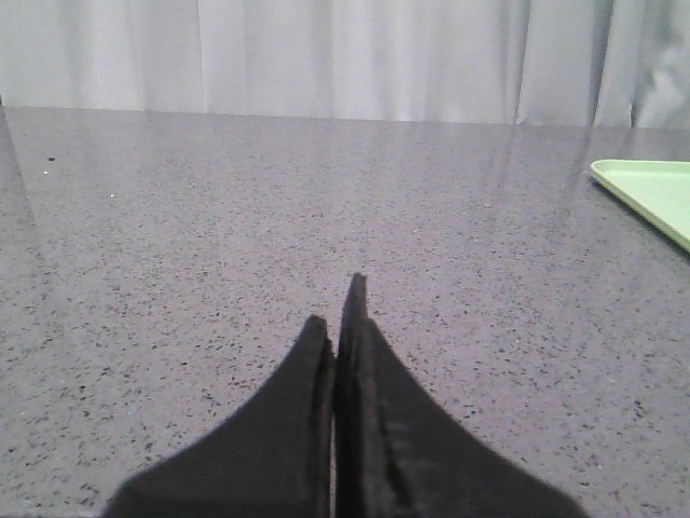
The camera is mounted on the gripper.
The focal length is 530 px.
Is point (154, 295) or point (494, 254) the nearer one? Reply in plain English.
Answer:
Of point (154, 295) and point (494, 254), the shallower in depth is point (154, 295).
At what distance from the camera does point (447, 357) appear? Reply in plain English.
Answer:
Point (447, 357) lies at roughly 10.0 inches from the camera.
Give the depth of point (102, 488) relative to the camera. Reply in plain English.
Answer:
The depth at point (102, 488) is 7.2 inches.
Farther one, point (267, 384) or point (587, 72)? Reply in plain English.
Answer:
Of point (267, 384) and point (587, 72), the one sitting further away is point (587, 72).
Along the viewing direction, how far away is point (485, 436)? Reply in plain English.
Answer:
From where the picture was taken, point (485, 436) is about 8.2 inches away.
